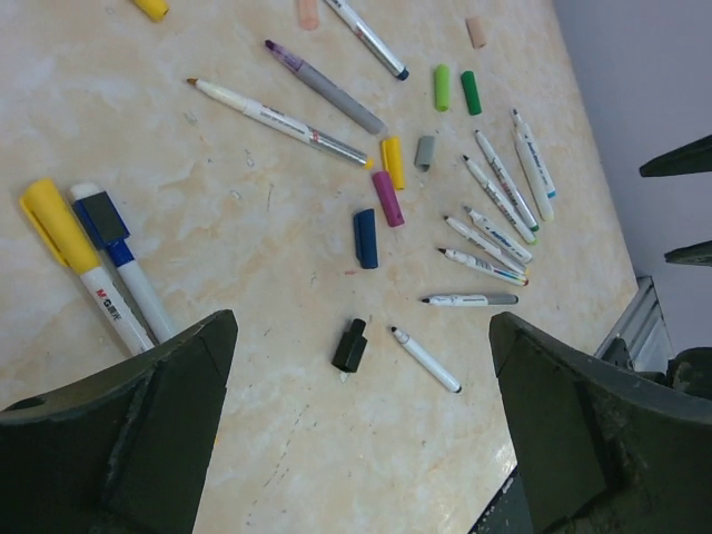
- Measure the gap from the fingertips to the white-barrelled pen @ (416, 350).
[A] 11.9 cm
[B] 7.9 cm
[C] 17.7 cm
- [C] 17.7 cm
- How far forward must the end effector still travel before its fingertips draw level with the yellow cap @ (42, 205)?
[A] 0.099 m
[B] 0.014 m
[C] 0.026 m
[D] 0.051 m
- [D] 0.051 m
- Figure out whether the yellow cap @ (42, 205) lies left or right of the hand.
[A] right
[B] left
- [B] left
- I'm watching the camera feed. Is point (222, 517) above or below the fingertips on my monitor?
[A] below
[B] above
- [A] below
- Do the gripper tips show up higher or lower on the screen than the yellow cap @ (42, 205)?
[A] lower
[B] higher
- [A] lower
